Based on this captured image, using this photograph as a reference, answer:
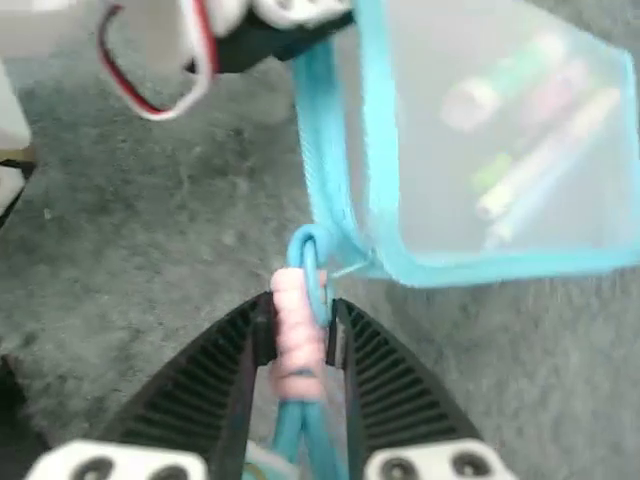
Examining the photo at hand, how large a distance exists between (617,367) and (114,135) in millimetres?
335

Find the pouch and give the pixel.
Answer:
(480, 150)

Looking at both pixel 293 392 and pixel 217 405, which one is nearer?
pixel 217 405

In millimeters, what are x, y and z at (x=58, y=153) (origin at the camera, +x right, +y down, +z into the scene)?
(-129, -41, 229)

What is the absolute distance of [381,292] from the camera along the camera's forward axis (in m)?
0.27

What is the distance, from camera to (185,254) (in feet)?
0.80

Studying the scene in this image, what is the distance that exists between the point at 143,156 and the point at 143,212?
0.03m

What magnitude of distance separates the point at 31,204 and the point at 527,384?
0.30 meters

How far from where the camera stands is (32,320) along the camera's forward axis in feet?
0.76

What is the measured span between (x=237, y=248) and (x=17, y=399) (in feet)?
0.43

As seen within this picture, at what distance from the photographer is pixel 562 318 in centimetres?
28.8

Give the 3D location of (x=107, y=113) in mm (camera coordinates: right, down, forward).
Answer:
(-106, -62, 232)

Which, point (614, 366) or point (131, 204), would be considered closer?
point (131, 204)

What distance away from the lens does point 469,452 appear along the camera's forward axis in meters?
0.08

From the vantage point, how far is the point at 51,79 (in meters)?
0.23

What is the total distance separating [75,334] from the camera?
9.24 inches

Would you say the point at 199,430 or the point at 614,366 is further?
the point at 614,366

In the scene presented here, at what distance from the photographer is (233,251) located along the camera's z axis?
247 millimetres
